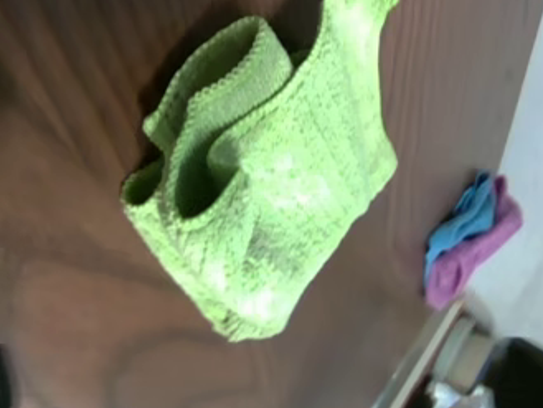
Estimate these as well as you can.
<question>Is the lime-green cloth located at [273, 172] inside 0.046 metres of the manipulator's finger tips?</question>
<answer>no</answer>
